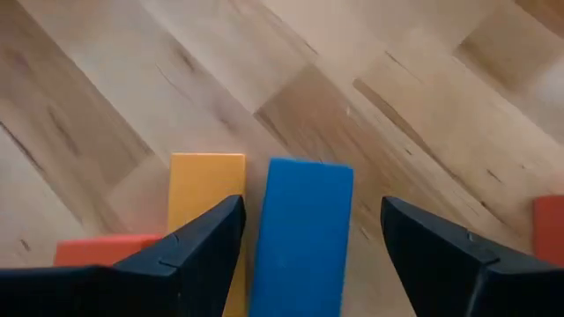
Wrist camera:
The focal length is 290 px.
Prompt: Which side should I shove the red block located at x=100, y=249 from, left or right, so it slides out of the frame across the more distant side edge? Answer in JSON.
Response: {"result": "left"}

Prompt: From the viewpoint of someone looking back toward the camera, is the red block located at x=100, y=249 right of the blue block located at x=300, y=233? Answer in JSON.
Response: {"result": "yes"}

